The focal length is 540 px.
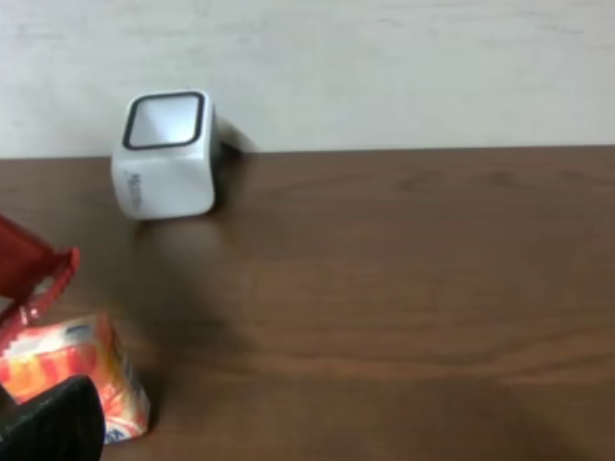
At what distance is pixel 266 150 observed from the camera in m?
0.64

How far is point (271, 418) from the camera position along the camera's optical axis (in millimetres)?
307

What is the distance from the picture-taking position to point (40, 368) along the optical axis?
272 millimetres

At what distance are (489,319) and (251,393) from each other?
16.2cm

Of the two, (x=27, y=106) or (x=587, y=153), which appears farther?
(x=27, y=106)

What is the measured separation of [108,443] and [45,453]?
252mm

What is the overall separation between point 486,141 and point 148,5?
389mm

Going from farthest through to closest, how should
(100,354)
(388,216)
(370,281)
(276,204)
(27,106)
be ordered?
(27,106), (276,204), (388,216), (370,281), (100,354)

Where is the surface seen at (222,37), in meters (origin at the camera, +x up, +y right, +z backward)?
(0.204, -0.087, -0.577)

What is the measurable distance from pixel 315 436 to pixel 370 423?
0.100 feet

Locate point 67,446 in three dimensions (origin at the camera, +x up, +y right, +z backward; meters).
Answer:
(-0.033, -0.037, -0.087)

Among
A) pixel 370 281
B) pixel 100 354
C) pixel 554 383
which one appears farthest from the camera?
pixel 370 281

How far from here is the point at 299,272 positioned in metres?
0.42

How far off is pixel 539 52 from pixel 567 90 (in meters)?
0.05

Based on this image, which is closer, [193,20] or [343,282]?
[343,282]

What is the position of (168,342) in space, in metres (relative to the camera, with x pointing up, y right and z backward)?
(-0.075, -0.091, -0.372)

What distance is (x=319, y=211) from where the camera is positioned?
50.4cm

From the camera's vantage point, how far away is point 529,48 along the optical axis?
52.9 cm

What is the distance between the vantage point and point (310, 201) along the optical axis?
522 mm

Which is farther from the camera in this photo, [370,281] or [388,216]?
[388,216]

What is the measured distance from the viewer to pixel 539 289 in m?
0.37

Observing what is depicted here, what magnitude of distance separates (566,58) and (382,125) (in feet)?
0.67

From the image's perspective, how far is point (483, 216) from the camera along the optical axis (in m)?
0.47
